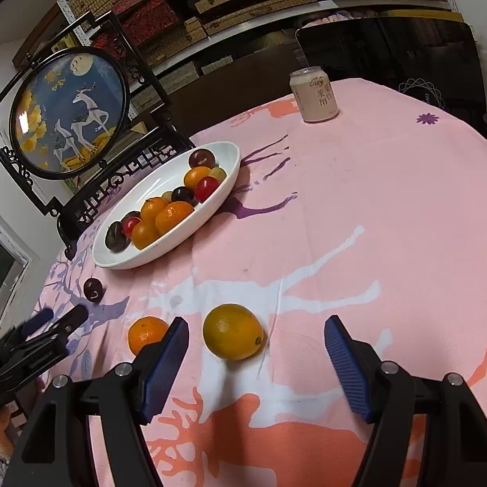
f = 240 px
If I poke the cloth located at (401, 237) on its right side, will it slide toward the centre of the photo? yes
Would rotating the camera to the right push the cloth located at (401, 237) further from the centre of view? no
